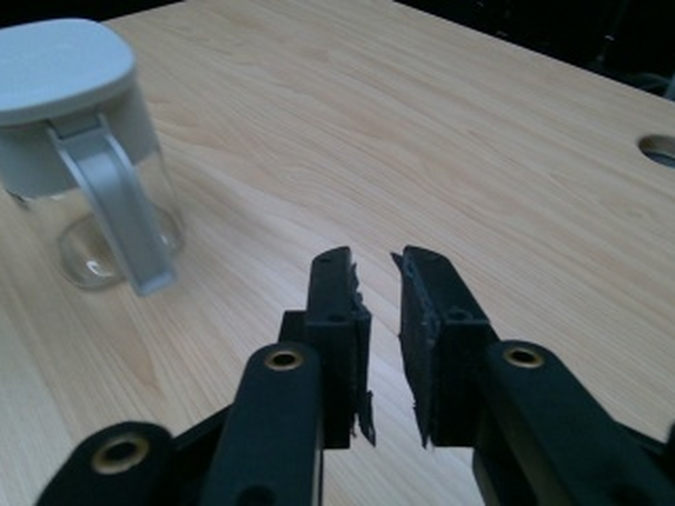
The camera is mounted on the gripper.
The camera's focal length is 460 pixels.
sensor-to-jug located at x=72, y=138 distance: 7.5 inches
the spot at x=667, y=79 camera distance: 64.4 inches
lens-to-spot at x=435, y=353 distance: 3.1 inches
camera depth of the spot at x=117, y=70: 7.5 inches
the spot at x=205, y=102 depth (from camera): 15.9 inches
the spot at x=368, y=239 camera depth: 11.4 inches
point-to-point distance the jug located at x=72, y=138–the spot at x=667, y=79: 79.9 inches
